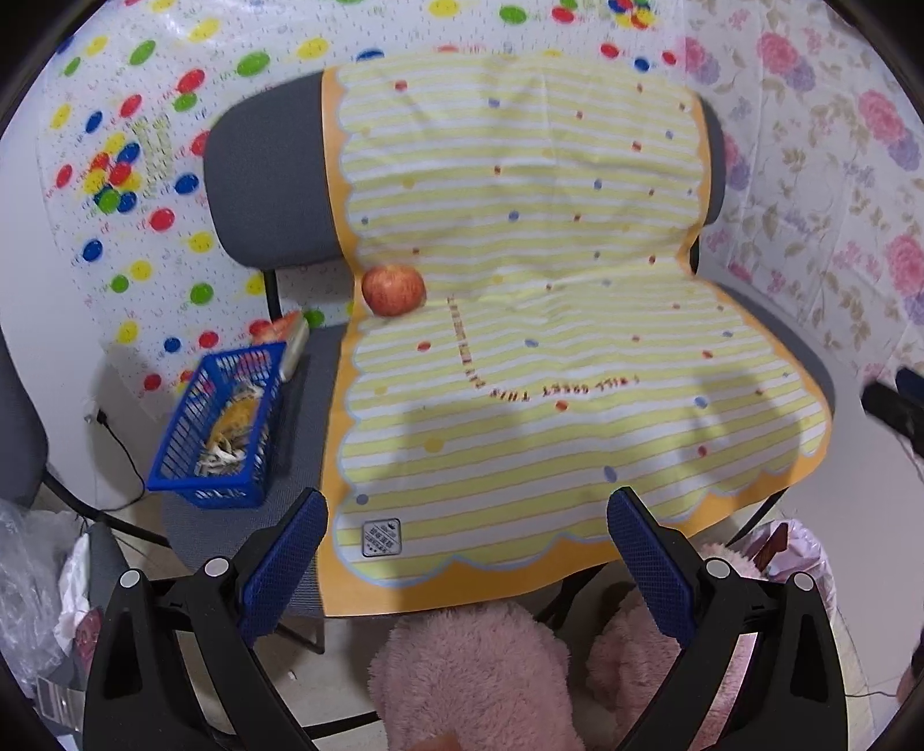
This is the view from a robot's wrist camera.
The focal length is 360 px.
How much jaw opening does the red apple at x=392, y=290 require (cm)? Leave out the unit.
Answer:
8.1
